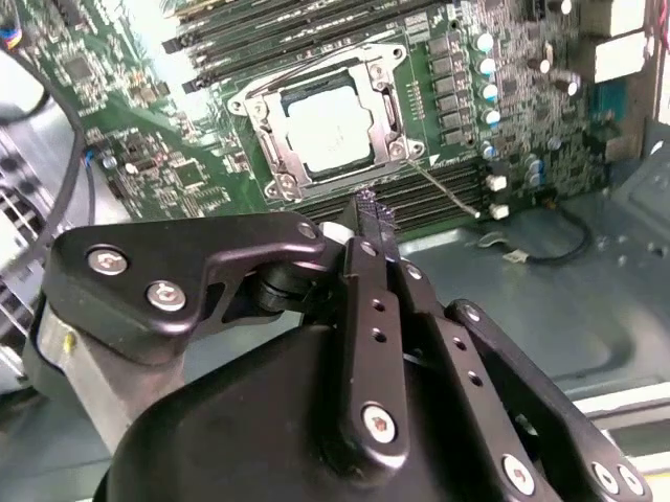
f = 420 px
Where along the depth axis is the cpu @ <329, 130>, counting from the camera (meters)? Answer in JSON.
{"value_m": 0.237}
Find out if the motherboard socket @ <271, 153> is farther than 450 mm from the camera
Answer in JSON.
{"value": false}
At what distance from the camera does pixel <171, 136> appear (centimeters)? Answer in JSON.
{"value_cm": 24.6}
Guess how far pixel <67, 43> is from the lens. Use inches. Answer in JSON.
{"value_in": 8.6}
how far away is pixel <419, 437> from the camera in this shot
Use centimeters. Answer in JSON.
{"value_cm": 7.2}
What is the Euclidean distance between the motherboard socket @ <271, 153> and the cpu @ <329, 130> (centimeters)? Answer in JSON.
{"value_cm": 3.7}
